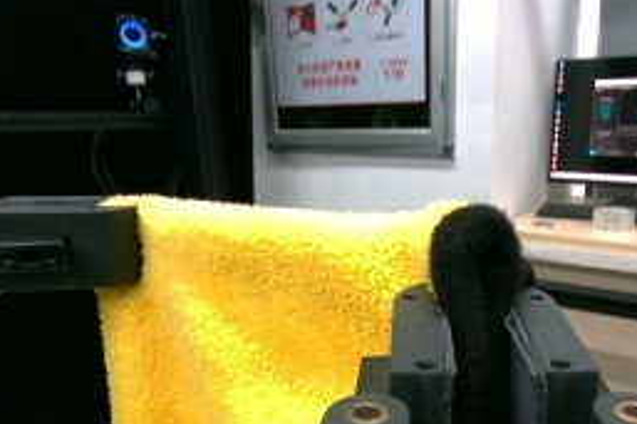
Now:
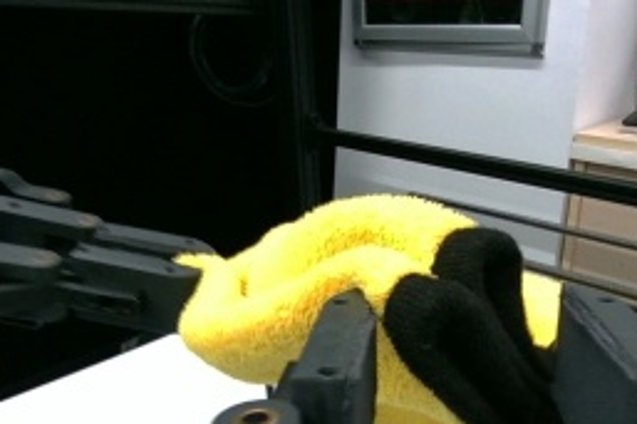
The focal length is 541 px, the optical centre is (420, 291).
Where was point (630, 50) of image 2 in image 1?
[536, 148]
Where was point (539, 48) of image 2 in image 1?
[449, 150]
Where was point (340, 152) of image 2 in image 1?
hidden
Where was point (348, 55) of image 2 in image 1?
[262, 160]
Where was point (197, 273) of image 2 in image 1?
moved
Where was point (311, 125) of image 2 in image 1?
hidden
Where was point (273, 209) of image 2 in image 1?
hidden
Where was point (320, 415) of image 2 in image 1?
on the gripper
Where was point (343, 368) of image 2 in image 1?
on the gripper
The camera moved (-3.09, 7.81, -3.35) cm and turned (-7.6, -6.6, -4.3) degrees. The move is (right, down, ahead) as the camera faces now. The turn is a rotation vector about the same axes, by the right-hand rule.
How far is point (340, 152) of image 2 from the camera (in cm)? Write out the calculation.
Match in image 1: hidden, so can't triangulate
Depth by eye ≈ 187.9 cm
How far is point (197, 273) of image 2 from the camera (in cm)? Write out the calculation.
Match in image 1: it moved, so can't triangulate
Depth by eye ≈ 17.4 cm
